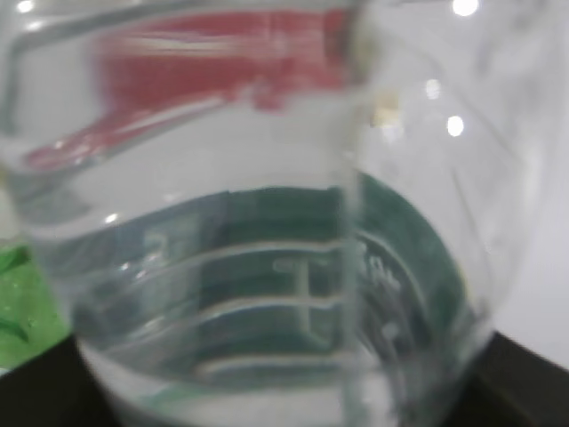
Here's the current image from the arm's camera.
measured depth of point (75, 398) (cm) = 6.2
depth reading for point (43, 383) (cm) = 6.6
camera-to-point (4, 399) distance (cm) = 6.1
point (88, 373) camera range (cm) = 6.9
